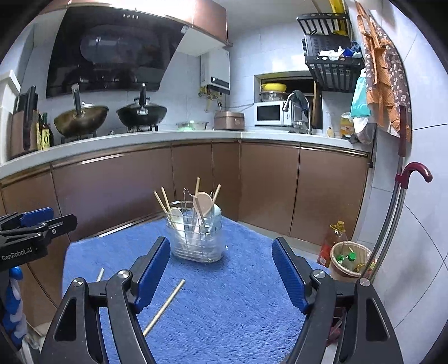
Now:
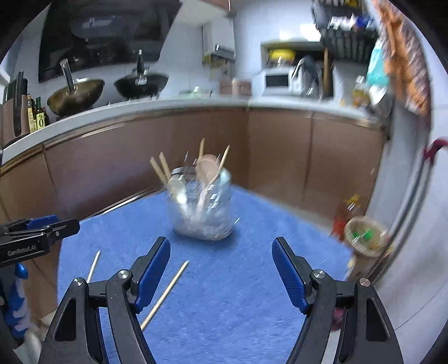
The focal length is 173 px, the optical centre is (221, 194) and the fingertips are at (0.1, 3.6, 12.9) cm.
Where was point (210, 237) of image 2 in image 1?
[204, 259]
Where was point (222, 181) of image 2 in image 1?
[215, 212]
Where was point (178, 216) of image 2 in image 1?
[176, 241]
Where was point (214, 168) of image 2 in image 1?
[208, 200]
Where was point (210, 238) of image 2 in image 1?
[204, 260]
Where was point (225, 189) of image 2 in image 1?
[217, 219]
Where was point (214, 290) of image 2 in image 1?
[208, 303]
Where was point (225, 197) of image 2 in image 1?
[217, 226]
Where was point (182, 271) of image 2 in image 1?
[179, 288]
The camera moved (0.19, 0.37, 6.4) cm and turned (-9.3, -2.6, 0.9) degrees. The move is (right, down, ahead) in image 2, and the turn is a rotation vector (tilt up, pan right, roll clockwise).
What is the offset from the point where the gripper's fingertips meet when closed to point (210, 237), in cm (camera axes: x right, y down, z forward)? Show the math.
Same point in image 1: (204, 259)
Lens distortion: small
Without the rotation = (204, 259) rotated by (9.3, 2.6, -0.9) degrees = (213, 229)
Parallax in y = 229 - 237 = -8 px, too small to triangulate
Depth by eye ≈ 36.2 cm
Right of the camera ≈ -2.3 cm
Down from the camera ≈ 9.2 cm
Offset = (right, down, depth) - fingertips = (-2.3, 9.2, 36.2) - (0.1, 3.6, 12.9) = (-2.4, 5.6, 23.3) cm
Between the fingers? no
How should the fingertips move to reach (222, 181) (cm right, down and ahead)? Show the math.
Same point in image 1: (215, 212)
Lens distortion: small
Without the rotation = (215, 212) rotated by (9.3, 2.6, -0.9) degrees = (223, 184)
Parallax in y = 184 - 181 = 3 px, too small to triangulate
Depth by eye ≈ 32.4 cm
Right of the camera = (x - centre x) · depth / focal length = (222 - 221) · 32.4 / 173 = 0.2 cm
Down from the camera = (y - centre y) · depth / focal length = (181 - 194) · 32.4 / 173 = -2.4 cm
Offset = (right, down, depth) - fingertips = (0.2, -2.4, 32.4) - (0.1, 3.6, 12.9) = (0.1, -6.0, 19.5) cm
Between the fingers? no
